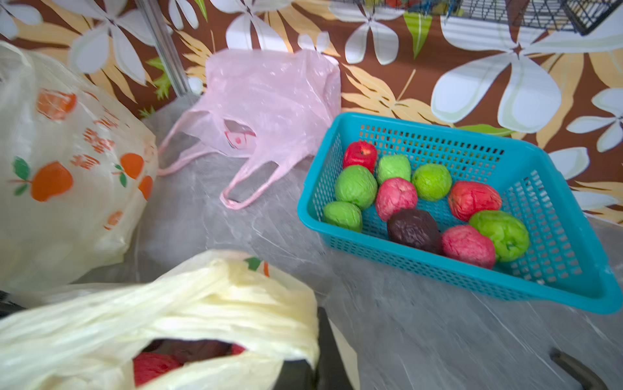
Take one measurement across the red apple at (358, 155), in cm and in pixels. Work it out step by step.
Physical span ≈ 5.8 cm
Edge pixels: (344, 152), (376, 159)
Apparent span = √((376 - 344)² + (159 - 152)²) = 33 px
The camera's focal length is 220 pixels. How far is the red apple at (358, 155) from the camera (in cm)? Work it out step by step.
Depth = focal length · physical span / apparent span = 220 · 5.8 / 33 = 38.7 cm
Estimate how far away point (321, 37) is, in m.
0.447
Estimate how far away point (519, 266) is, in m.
0.318
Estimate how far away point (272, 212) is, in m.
0.415
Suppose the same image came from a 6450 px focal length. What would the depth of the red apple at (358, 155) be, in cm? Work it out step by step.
Depth = focal length · physical span / apparent span = 6450 · 5.8 / 33 = 1133.6 cm
